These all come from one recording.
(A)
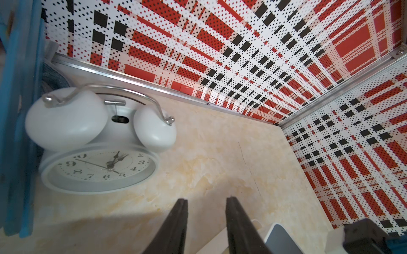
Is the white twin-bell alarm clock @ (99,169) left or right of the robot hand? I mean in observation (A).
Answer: Left!
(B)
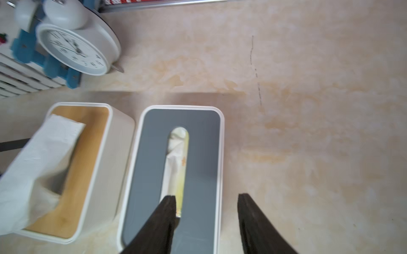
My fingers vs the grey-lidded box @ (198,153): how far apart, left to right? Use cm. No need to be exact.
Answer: Roughly 1 cm to the left.
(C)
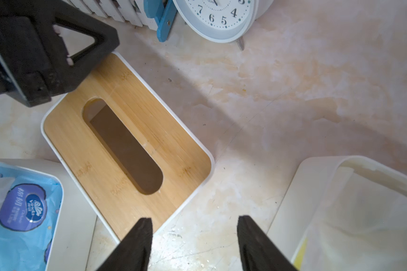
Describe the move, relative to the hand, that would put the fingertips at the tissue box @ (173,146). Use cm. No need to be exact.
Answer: Move the gripper 2 cm to the left, 2 cm up and 7 cm forward.
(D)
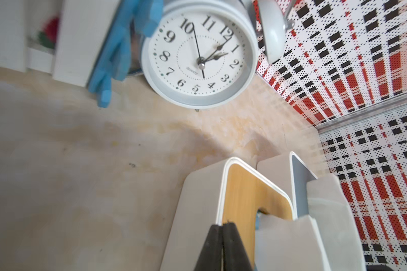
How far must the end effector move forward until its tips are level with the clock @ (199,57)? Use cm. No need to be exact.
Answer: The clock @ (199,57) is 11 cm ahead.
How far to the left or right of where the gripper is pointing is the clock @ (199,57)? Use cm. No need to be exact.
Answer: Estimate: 2 cm to the left.
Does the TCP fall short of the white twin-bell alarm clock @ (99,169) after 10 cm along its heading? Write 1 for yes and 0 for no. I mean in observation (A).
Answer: 0
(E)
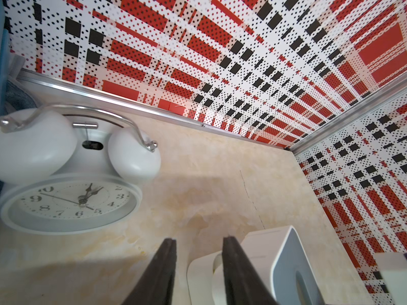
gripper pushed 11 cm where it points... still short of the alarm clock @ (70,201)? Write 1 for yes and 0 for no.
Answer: 0
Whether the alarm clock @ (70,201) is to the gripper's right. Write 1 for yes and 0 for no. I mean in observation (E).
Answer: 0
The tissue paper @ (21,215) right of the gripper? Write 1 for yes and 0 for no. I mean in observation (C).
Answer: 0
